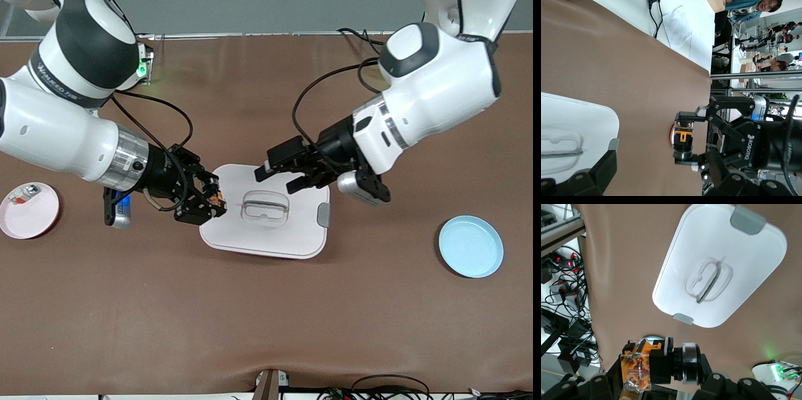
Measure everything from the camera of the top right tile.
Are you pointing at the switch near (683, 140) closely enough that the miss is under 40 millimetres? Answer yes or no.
Yes

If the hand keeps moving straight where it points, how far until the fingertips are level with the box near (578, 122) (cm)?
Still 21.7 centimetres.

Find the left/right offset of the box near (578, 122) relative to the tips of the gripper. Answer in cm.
For the box near (578, 122): 22.1 centimetres left.

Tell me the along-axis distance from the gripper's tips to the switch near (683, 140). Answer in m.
0.074 metres from the fingertips.

